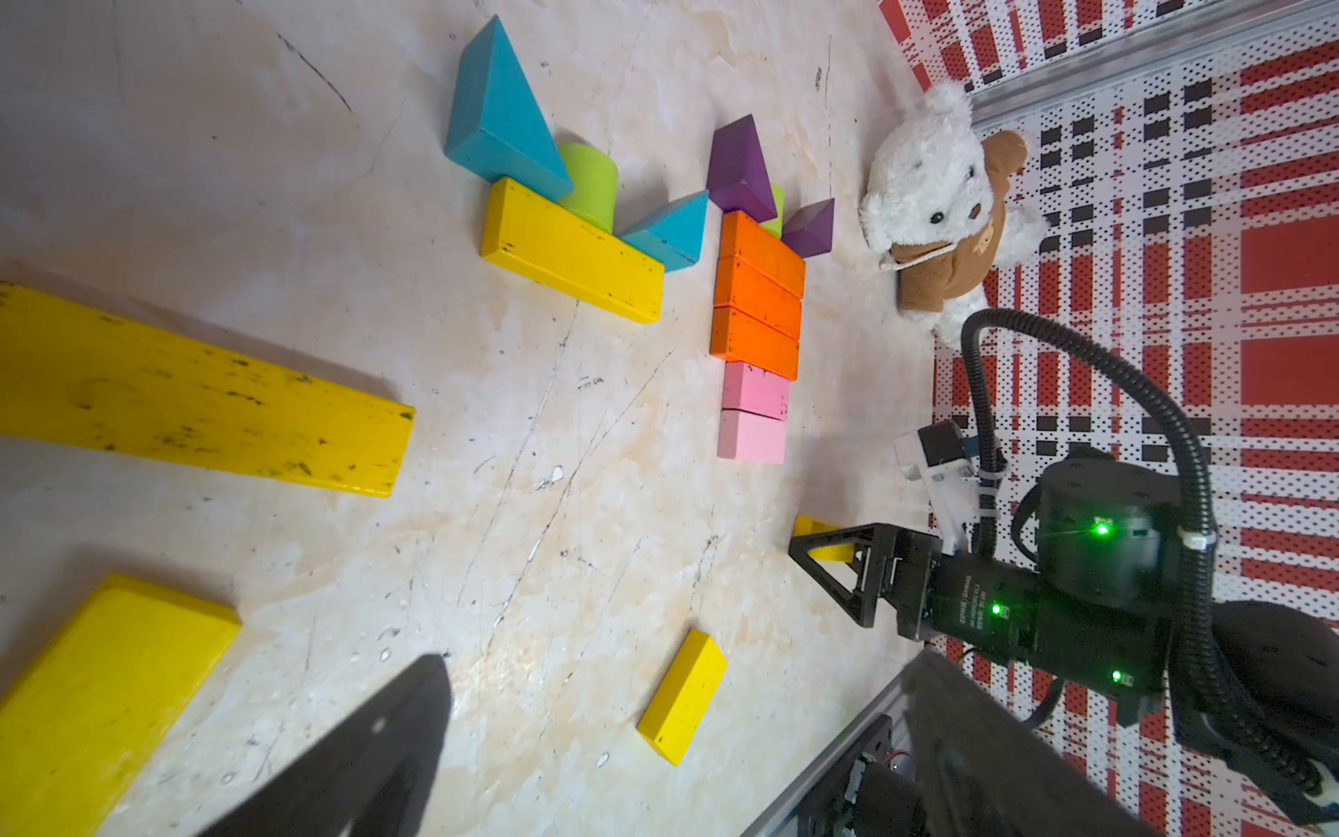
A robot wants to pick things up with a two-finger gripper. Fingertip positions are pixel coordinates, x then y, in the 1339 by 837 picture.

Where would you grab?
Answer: [[623, 713], [679, 770]]

